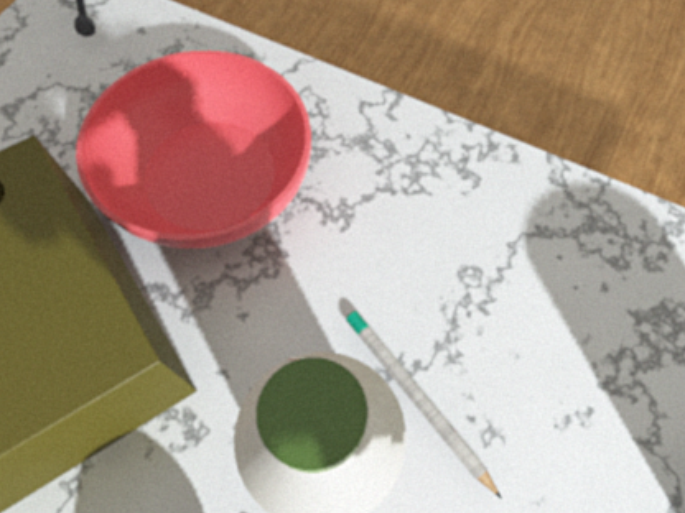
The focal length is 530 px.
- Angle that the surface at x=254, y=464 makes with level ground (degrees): 61
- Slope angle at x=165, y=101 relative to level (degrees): 51
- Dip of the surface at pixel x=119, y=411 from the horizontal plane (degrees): 90
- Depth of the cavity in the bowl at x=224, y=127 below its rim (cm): 3.8
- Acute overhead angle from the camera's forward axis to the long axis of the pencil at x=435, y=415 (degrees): 36
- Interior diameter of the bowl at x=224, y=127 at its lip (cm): 13.4
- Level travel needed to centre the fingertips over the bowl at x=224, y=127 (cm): 24.3
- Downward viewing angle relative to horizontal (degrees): 64
